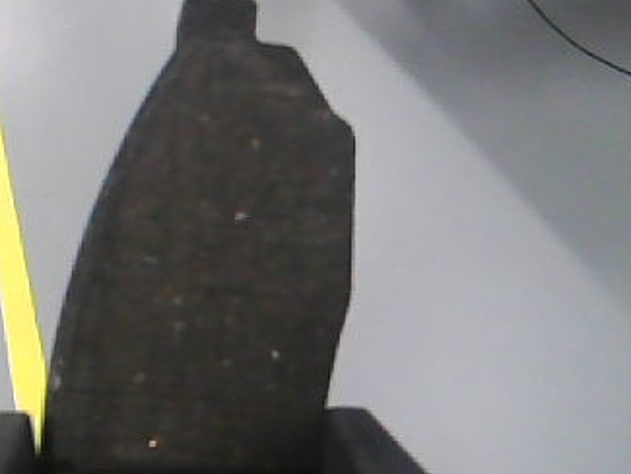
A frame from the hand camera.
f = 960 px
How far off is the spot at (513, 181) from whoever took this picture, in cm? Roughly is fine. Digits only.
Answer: 203
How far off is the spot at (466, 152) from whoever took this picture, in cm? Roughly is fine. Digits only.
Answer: 211
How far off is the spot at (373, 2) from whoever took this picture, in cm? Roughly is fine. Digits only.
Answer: 273
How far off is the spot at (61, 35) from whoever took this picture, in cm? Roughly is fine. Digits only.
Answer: 252
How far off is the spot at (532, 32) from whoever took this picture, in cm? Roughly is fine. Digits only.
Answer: 259
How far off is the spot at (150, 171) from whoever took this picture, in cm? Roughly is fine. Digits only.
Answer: 12
